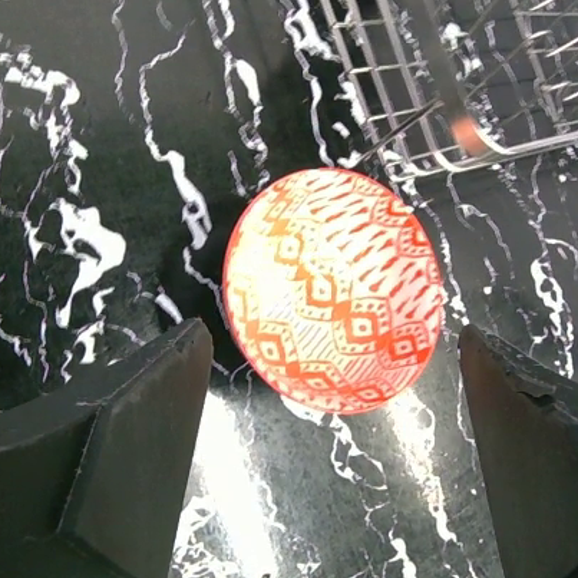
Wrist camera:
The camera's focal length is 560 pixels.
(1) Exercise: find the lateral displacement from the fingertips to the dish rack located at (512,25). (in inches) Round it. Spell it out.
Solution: Right: five inches
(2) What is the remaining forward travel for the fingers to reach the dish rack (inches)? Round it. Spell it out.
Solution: Fifteen inches
